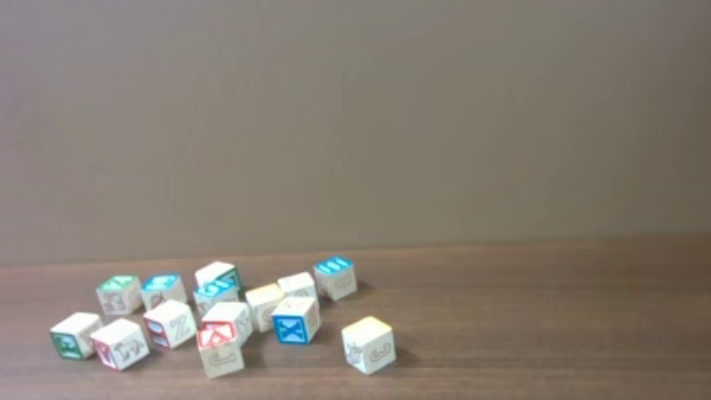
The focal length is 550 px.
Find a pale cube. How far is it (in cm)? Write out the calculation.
Location: (168, 320)
Edge pixels: (150, 334), (192, 313)
Apparent size = sqrt((192 - 150)**2 + (334 - 313)**2) = 47 px
Real size ~ 4.0 cm
Depth = focal length * real size / apparent size = 550 * 4.0 / 47 = 46.8 cm
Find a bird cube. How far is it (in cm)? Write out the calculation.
Location: (120, 345)
Edge pixels: (99, 356), (140, 332)
Apparent size = sqrt((140 - 99)**2 + (356 - 332)**2) = 48 px
Real size ~ 3.8 cm
Depth = focal length * real size / apparent size = 550 * 3.8 / 48 = 43.5 cm
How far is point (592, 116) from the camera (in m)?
0.557
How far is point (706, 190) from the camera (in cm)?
58.1
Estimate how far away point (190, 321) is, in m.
0.486
